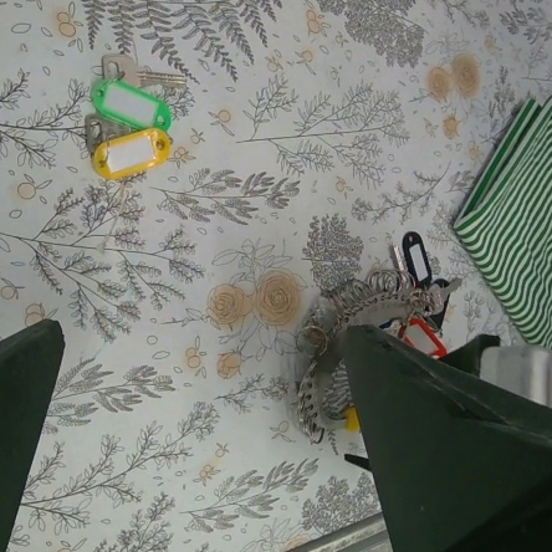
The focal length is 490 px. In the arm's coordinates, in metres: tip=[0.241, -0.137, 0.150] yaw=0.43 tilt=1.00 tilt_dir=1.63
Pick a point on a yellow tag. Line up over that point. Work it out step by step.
Yellow tag: at (128, 154)
Where the gripper would land: (79, 310)
Offset right in the picture ≈ 0.025 m
Offset up in the picture ≈ 0.090 m
Picture right, in the arm's axes = (cos(yaw), sin(yaw)) = (cos(0.43), sin(0.43)) = (0.909, 0.417)
Picture up, in the arm's axes = (-sin(yaw), cos(yaw)) = (-0.417, 0.909)
Move = offset right × picture right + offset up × picture up = 0.025 × (0.909, 0.417) + 0.090 × (-0.417, 0.909) = (-0.015, 0.092) m
New position = tip + move = (0.241, -0.137) + (-0.015, 0.092) = (0.226, -0.045) m
Length of the move = √((-0.015)² + 0.092²) = 0.093 m
Lined up already (within 0.02 m)? 0.093 ≥ 0.02, so no
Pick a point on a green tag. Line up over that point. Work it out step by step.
Green tag: at (119, 101)
Where the gripper would land: (79, 310)
Offset right in the picture ≈ 0.020 m
Offset up in the picture ≈ 0.120 m
Picture right, in the arm's axes = (cos(yaw), sin(yaw)) = (cos(0.43), sin(0.43)) = (0.909, 0.417)
Picture up, in the arm's axes = (-sin(yaw), cos(yaw)) = (-0.417, 0.909)
Move = offset right × picture right + offset up × picture up = 0.020 × (0.909, 0.417) + 0.120 × (-0.417, 0.909) = (-0.032, 0.117) m
New position = tip + move = (0.241, -0.137) + (-0.032, 0.117) = (0.209, -0.020) m
Length of the move = √((-0.032)² + 0.117²) = 0.121 m
Lined up already (within 0.02 m)? 0.121 ≥ 0.02, so no
